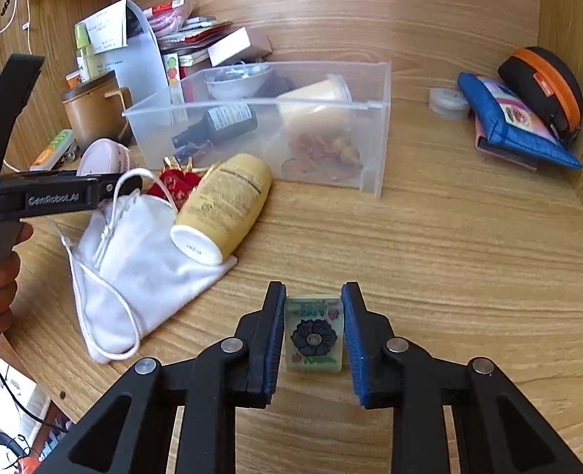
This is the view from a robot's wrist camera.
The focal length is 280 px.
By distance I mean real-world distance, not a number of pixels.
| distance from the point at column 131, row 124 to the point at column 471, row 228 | 32.5 cm |
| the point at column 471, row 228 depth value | 18.1 cm |
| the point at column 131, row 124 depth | 24.3 cm |
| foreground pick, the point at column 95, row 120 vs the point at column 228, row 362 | the point at column 228, row 362 |
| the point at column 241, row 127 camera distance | 21.2 cm |
